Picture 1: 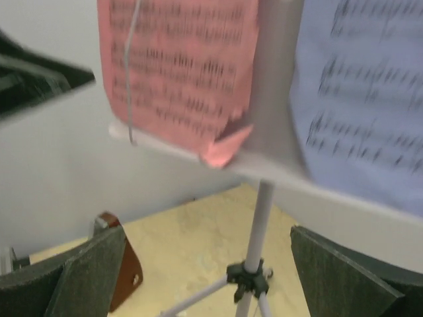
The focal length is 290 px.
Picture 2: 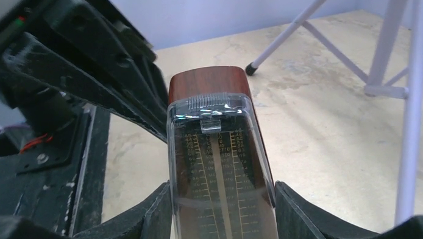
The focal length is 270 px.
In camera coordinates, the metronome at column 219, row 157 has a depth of 0.118 m.
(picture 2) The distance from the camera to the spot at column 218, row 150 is 0.117 m.
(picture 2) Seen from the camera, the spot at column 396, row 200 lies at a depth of 0.222 m.
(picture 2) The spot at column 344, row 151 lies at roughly 0.338 m from the camera.
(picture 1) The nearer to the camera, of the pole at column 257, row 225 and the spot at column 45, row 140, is the pole at column 257, row 225.
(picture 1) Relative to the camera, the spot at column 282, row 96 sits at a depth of 0.247 m.
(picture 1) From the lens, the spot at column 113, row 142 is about 0.731 m away.
